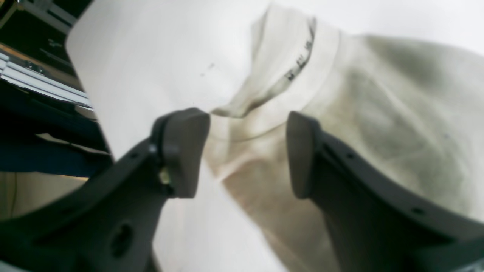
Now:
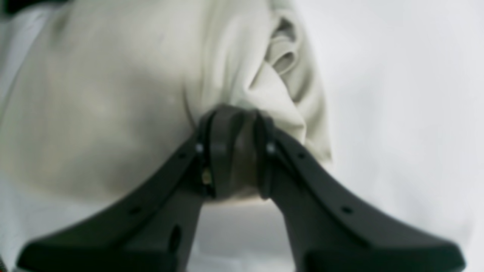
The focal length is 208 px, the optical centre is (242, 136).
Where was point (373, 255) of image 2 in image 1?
on the gripper
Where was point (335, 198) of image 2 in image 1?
on the gripper
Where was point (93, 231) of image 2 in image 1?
on the gripper
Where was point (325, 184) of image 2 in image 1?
on the gripper
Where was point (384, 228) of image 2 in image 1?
on the gripper
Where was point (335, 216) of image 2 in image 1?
on the gripper
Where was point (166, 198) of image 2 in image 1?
on the gripper
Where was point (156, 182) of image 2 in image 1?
on the gripper
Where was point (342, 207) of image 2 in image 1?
on the gripper
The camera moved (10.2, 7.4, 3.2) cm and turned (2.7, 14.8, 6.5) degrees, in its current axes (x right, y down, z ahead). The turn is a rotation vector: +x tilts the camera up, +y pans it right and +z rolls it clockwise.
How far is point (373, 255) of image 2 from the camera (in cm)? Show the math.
In image 1: it moves with the camera, so can't triangulate
Estimated depth: about 4.0 cm
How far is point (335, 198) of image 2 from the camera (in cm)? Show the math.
In image 1: it moves with the camera, so can't triangulate
Estimated depth: about 6.0 cm
